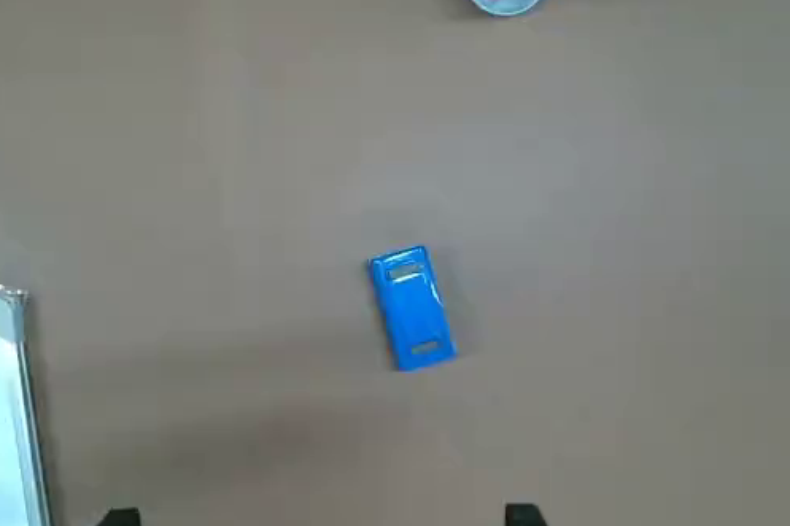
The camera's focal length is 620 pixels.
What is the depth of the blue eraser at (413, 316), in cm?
56.7
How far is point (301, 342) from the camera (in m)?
0.593
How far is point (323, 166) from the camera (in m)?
0.584
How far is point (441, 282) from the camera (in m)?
0.590
